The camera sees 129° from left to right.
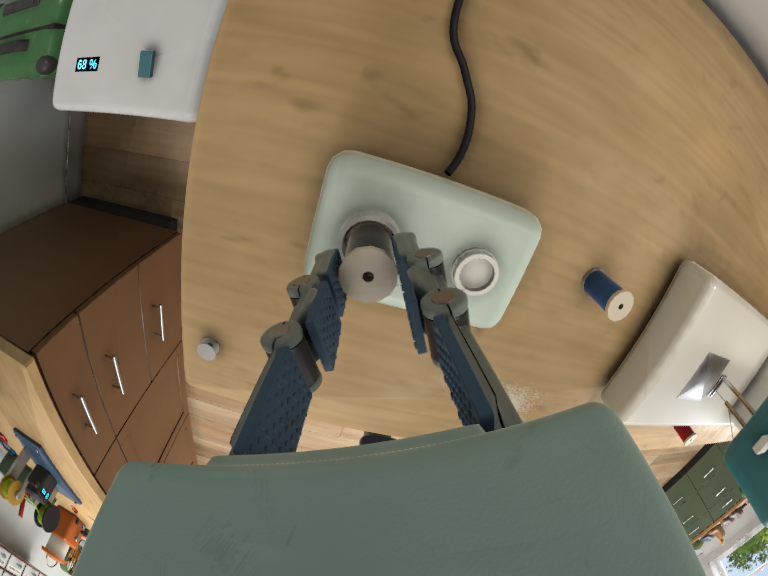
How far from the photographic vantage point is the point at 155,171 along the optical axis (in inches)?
37.88

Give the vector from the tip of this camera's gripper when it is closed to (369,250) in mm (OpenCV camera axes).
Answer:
(1, -13, -7)

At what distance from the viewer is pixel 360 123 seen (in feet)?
0.744

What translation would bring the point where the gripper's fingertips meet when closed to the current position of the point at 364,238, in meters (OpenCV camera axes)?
(-0.003, -0.021, 0.011)

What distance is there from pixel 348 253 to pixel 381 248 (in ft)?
0.057

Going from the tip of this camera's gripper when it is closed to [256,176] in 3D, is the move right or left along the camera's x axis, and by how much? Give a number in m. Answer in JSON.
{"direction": "left", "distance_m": 0.091}

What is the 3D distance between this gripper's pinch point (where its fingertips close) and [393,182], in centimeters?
7.1

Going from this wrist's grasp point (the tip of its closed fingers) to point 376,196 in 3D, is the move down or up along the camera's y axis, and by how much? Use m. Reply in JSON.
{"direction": "up", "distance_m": 0.052}

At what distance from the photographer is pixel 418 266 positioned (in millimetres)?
142

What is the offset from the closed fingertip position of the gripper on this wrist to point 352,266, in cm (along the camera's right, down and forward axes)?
(-0.8, -0.5, -0.4)

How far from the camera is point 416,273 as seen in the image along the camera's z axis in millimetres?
134

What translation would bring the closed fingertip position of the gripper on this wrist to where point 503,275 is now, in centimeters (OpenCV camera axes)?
(9.3, -0.4, 6.5)

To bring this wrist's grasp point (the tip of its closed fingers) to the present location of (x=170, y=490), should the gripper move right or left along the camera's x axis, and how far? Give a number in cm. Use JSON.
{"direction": "left", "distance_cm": 2.9}

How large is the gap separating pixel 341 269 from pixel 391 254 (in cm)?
3.1

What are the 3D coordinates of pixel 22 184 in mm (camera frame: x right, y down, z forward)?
(-1205, -345, 634)

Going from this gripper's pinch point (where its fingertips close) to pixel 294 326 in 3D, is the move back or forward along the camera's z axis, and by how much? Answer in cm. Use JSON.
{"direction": "back", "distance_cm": 5.3}

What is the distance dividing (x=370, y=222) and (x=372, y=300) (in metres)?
0.054

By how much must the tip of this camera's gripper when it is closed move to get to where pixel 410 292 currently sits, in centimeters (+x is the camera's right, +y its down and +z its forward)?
(1.7, 0.7, -4.8)

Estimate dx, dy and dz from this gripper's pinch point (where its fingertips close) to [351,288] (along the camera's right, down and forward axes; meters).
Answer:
(-0.009, 0.005, 0.002)

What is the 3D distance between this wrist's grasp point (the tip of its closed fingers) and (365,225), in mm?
46
